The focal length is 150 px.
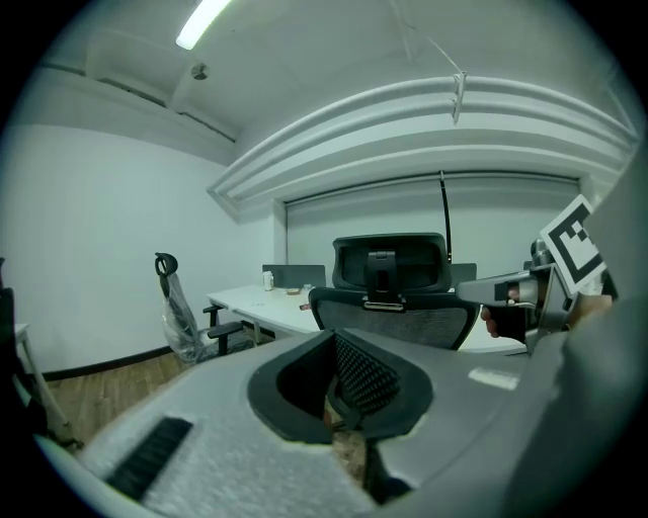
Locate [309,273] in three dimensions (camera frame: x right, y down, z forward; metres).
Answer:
(-0.162, 0.151, 1.346)

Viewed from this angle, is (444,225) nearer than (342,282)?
No

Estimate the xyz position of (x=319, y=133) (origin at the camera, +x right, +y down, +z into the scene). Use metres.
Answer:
(-0.061, -0.937, 0.971)

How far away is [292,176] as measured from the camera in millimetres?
1512

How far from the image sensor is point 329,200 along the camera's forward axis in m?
1.552

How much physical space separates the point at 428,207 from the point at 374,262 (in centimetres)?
119.5

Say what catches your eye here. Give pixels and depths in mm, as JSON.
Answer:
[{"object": "backrest", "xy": [393, 306], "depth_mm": 332}]

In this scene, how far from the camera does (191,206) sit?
4.830 feet

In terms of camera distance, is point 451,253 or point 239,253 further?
point 239,253

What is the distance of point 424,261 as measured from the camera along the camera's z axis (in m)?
0.340

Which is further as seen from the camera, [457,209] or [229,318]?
[229,318]

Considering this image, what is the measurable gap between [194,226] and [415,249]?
7.251 ft

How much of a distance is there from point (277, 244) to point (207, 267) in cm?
98.6

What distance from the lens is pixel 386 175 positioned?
1202 mm

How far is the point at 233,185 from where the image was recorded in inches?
63.23

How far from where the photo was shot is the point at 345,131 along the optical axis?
91.6cm

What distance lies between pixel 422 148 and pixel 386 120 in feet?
1.337

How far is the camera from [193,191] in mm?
1478
